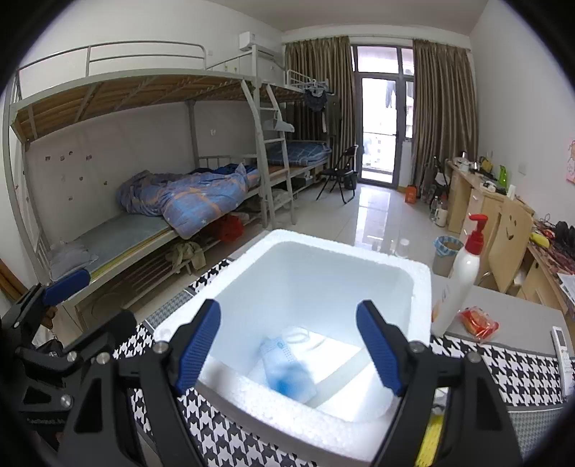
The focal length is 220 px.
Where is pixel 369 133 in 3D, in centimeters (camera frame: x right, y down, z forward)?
(143.1, -192.3, 330.3)

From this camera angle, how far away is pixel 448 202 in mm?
2210

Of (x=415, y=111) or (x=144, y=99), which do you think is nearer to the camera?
(x=144, y=99)

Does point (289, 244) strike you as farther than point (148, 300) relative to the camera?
No

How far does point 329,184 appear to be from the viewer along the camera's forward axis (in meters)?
3.535

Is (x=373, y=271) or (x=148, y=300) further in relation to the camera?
(x=148, y=300)

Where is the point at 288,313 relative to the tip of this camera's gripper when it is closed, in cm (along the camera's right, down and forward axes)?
(-0.1, 5.3, 14.8)

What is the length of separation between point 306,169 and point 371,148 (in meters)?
1.483

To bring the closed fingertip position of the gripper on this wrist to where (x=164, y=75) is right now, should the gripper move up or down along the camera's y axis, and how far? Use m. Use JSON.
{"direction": "up", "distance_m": 1.089}

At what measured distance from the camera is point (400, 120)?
9.497 ft

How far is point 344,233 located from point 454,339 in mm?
1930

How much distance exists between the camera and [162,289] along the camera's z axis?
1.458 metres

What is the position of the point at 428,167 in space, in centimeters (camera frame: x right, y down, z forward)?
(214.3, -116.9, 269.7)

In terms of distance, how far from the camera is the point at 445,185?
7.477 feet

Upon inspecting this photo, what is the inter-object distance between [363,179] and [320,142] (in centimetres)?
102.3

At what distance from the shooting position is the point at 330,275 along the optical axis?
22.6 centimetres

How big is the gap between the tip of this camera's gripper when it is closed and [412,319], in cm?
9.0

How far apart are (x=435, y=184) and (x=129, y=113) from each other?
3.755 metres

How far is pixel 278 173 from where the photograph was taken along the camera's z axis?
6.381 feet

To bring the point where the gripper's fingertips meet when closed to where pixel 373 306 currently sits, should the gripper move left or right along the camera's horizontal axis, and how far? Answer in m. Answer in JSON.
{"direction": "right", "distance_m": 0.043}

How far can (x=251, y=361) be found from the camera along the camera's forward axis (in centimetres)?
23.3

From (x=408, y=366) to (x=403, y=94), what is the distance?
405.5 cm

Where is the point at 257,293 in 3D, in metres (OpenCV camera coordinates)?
(-0.030, 0.050, 0.218)

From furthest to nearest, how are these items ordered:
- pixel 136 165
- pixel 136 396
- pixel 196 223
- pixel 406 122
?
pixel 406 122
pixel 136 165
pixel 196 223
pixel 136 396

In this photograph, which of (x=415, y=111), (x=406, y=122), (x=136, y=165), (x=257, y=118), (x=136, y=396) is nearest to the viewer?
(x=136, y=396)

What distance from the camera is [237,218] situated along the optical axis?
1.911 meters

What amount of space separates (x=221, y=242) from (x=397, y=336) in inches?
82.58
